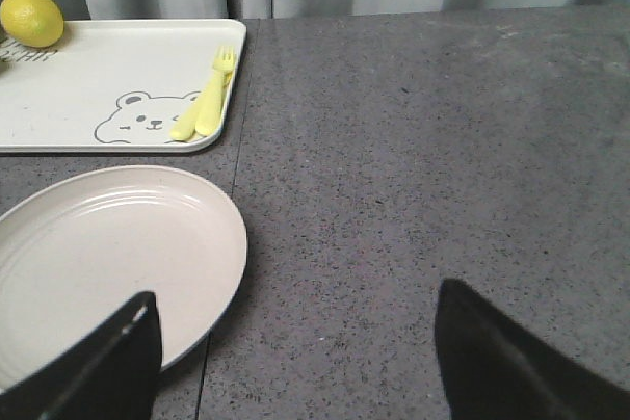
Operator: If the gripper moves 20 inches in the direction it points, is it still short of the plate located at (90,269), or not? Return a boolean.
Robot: false
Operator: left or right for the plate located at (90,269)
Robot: It's left for the plate located at (90,269).
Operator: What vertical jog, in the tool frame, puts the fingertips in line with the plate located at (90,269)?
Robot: You'd move 4.7 inches down.
